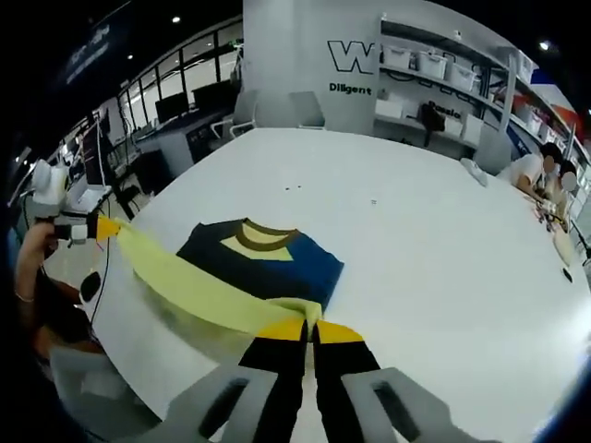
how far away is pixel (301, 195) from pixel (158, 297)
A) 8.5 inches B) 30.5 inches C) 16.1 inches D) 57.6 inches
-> C)
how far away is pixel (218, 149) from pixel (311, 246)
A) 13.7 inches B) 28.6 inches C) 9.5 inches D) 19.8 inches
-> B)
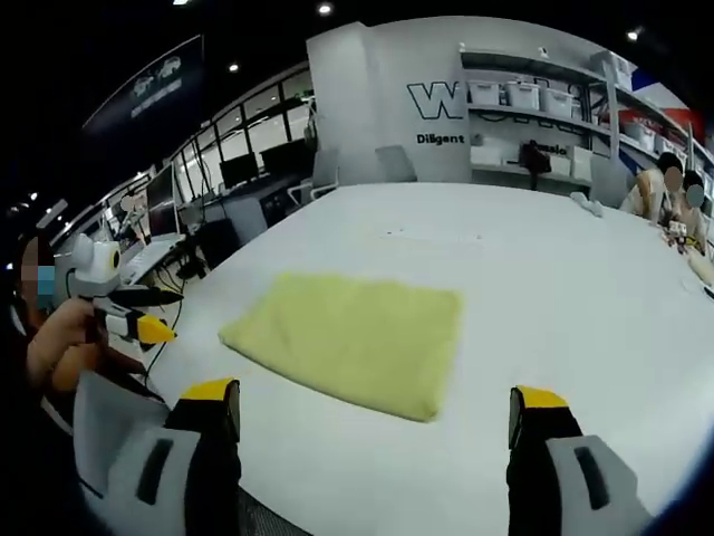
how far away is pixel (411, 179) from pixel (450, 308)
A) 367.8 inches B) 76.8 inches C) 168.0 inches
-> B)
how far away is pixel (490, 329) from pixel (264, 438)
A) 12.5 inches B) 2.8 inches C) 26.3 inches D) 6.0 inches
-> A)
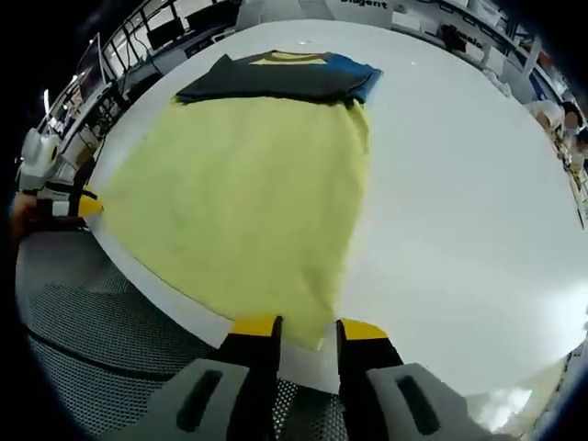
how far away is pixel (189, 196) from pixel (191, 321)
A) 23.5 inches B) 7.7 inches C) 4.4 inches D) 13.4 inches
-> C)
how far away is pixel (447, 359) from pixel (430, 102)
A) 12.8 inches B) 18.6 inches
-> A)
